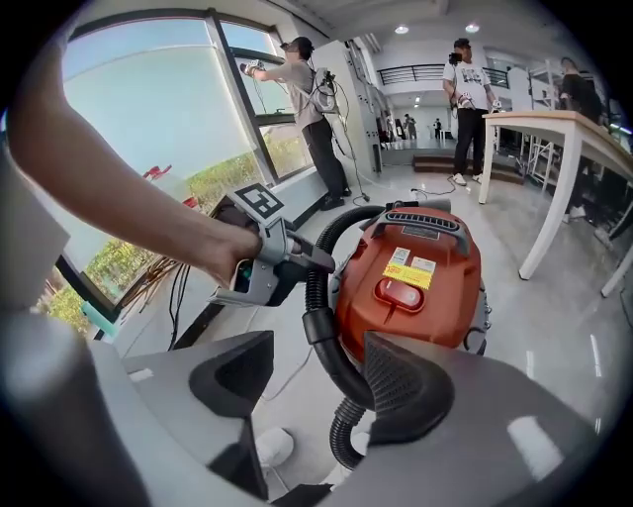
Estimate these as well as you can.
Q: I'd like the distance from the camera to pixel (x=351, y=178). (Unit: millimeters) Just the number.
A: 1749
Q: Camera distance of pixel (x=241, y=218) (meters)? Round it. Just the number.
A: 0.16
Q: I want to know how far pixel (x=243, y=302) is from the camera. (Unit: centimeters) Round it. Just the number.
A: 14
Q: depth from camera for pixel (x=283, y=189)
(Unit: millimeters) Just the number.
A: 1124
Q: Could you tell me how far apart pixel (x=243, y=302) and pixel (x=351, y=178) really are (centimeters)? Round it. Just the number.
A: 200
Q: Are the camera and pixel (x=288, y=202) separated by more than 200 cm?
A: No.
